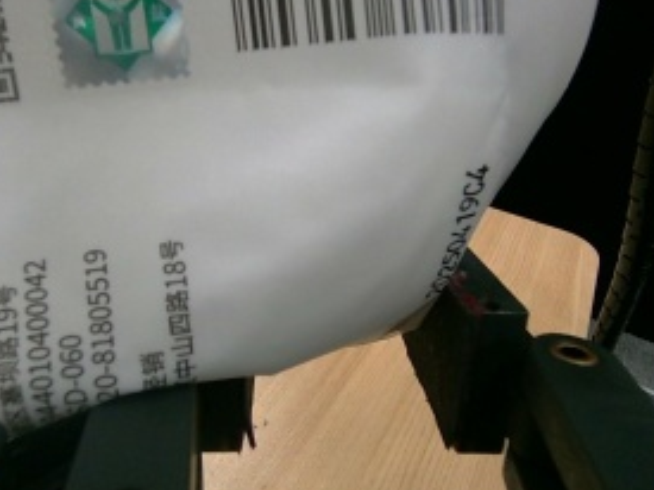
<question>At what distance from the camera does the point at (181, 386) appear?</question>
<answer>About 6.5 centimetres.</answer>
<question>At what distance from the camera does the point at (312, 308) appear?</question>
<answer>About 6.8 centimetres.</answer>
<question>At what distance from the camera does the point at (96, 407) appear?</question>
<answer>About 6.1 centimetres.</answer>
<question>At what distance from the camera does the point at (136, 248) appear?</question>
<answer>About 6.0 centimetres.</answer>
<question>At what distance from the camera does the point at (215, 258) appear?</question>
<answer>About 6.2 centimetres.</answer>
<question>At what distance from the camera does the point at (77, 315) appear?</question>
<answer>About 5.9 centimetres.</answer>
